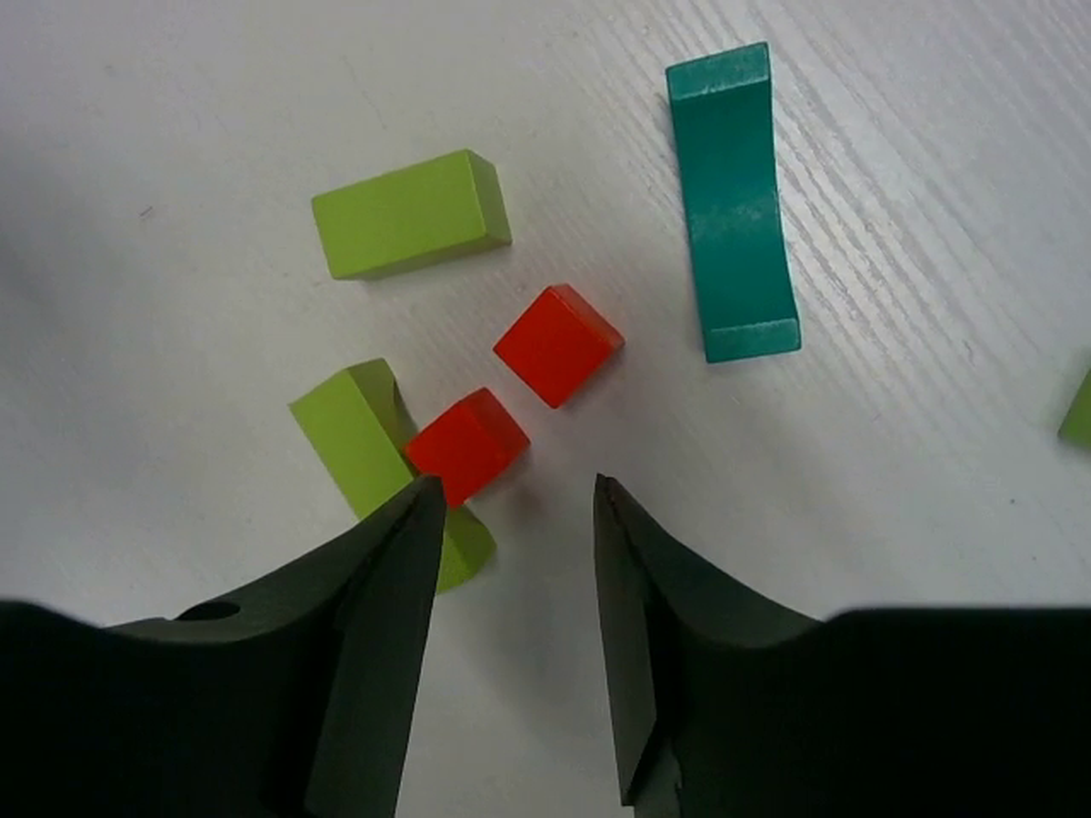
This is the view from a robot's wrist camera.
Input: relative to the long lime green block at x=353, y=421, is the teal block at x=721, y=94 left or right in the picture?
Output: right
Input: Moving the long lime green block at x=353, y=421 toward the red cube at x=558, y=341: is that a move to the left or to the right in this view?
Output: right
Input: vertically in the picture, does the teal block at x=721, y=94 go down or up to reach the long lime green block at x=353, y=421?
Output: down
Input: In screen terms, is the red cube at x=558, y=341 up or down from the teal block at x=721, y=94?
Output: down
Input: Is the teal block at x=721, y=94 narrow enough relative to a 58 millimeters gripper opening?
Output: Yes
